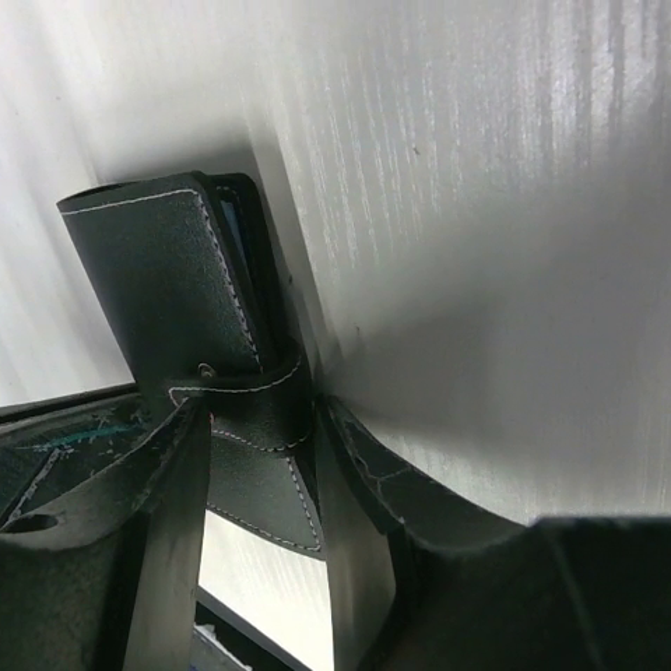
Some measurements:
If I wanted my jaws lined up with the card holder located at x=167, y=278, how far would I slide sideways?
left by 2 cm
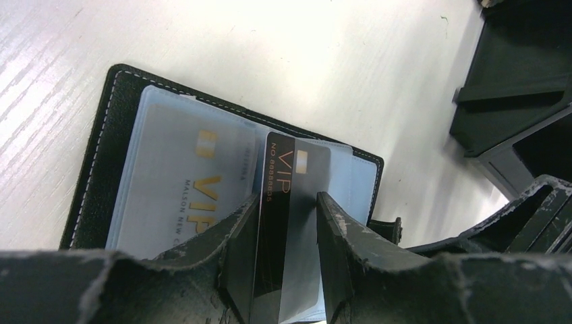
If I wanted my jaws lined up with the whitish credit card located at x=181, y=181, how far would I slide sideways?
left by 5 cm
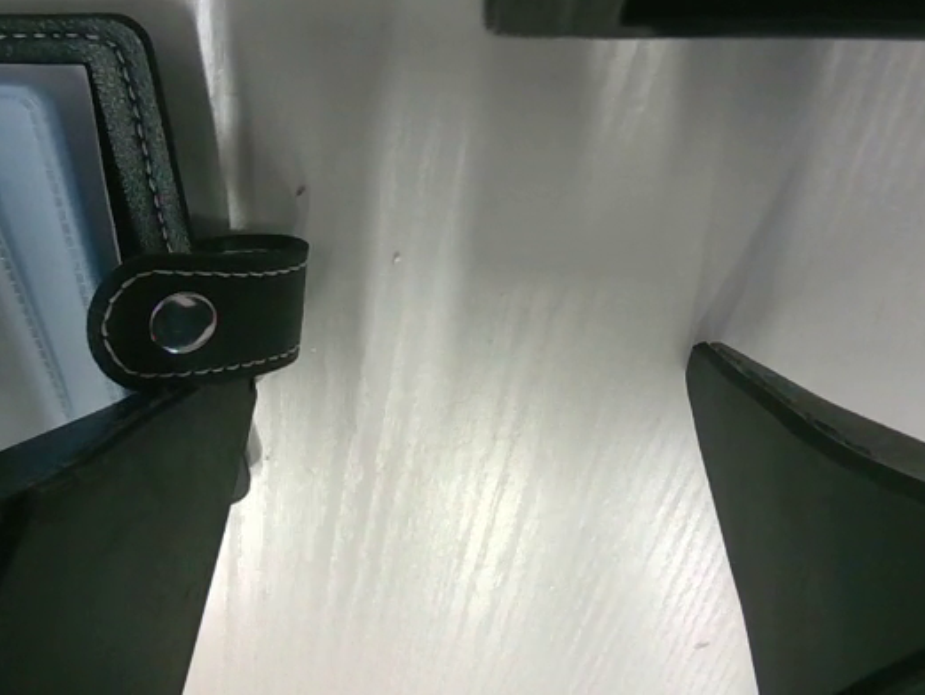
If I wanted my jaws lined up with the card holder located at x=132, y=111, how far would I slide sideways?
left by 5 cm
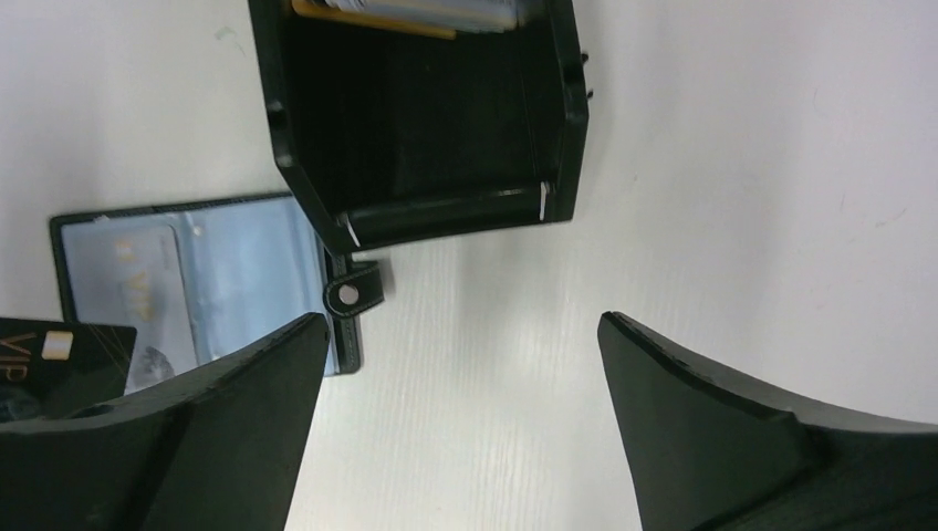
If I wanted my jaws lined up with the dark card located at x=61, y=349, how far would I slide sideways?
left by 17 cm
